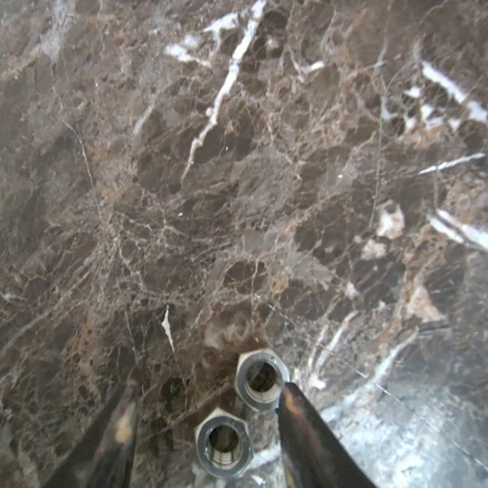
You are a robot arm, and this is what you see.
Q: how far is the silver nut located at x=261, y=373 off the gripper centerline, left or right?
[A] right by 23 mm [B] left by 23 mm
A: A
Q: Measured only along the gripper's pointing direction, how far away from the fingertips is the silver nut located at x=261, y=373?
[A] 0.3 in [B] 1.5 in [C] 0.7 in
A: C
